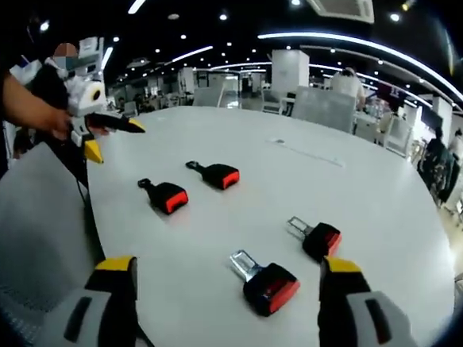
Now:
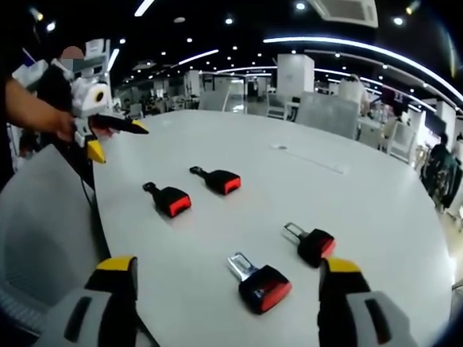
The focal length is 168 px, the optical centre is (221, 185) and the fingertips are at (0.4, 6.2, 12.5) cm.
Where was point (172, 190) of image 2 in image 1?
[168, 185]
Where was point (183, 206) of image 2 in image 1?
[180, 202]
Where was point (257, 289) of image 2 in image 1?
[264, 289]
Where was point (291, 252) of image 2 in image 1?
[295, 247]
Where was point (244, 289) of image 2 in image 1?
[249, 289]
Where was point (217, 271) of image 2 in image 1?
[219, 271]
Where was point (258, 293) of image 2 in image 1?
[265, 294]
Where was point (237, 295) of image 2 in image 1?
[242, 296]
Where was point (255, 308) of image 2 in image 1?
[261, 309]
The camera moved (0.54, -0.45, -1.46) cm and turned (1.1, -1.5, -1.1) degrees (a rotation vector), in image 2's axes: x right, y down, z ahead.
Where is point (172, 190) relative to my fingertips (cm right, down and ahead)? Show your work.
Same point in image 1: (168, 185)
Lens distortion: small
Without the rotation = (168, 185) rotated by (-1.1, 1.5, 1.1) degrees = (173, 187)
Disparity in y = 187 − 190 = -3 px, too small to triangulate
Depth ≈ 31.8 cm
Right of the camera = (x − centre x) × depth ÷ focal length = (172 − 221) × 31.8 ÷ 168 = -9.3 cm
Down from the camera = (y − centre y) × depth ÷ focal length = (190 − 185) × 31.8 ÷ 168 = 0.9 cm
Offset = (right, down, depth) − fingertips = (-9.3, 0.9, 31.8) − (0.4, 6.2, 12.5) = (-9.7, -5.3, 19.3) cm
If I closed now, would that point be between the fingertips? no
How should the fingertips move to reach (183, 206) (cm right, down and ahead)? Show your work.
Same point in image 1: (180, 202)
Lens distortion: small
Without the rotation = (180, 202) rotated by (-1.1, 1.5, 1.1) degrees = (184, 204)
Disparity in y = 204 − 206 = -2 px, too small to triangulate
Depth ≈ 29.7 cm
Right of the camera ≈ -6.7 cm
Down from the camera ≈ 3.9 cm
Offset = (right, down, depth) − fingertips = (-6.7, 3.9, 29.7) − (0.4, 6.2, 12.5) = (-7.1, -2.3, 17.2) cm
If I closed now, would that point be between the fingertips? no
